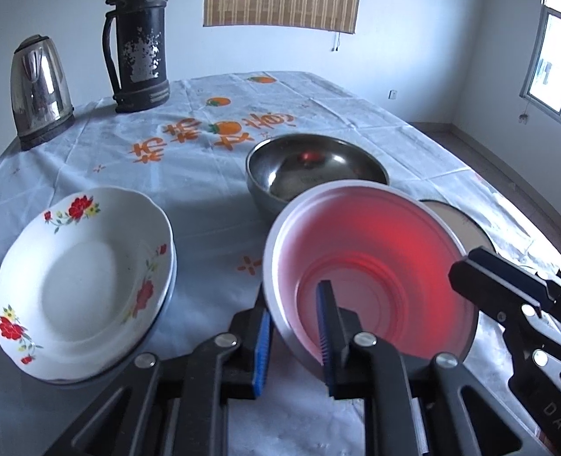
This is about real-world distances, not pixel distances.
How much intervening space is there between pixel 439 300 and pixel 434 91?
3.125m

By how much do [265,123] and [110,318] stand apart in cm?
37.2

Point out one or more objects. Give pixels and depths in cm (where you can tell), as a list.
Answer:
- steel kettle (40, 93)
- pink plastic bowl (374, 268): 16.4 cm
- dark thermos (138, 41): 37.1 cm

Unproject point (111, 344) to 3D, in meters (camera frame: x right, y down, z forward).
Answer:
(-0.105, 0.072, 0.130)

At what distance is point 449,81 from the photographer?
89.40 inches

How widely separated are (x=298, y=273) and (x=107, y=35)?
1.968 feet

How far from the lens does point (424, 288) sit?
142 mm

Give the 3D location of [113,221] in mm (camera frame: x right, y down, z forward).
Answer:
(-150, -5, 206)

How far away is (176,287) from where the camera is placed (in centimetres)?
19.8

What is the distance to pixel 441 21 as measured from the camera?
5.581ft

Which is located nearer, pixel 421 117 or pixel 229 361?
pixel 229 361

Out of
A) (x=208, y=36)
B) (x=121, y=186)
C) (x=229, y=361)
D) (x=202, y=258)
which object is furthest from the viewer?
(x=208, y=36)

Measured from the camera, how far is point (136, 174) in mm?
304

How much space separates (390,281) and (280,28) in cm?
197.1

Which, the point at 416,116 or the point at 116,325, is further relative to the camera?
the point at 416,116

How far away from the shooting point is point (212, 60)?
4.981 feet

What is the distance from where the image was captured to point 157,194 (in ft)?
0.910

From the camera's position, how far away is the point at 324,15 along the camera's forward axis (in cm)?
151.2
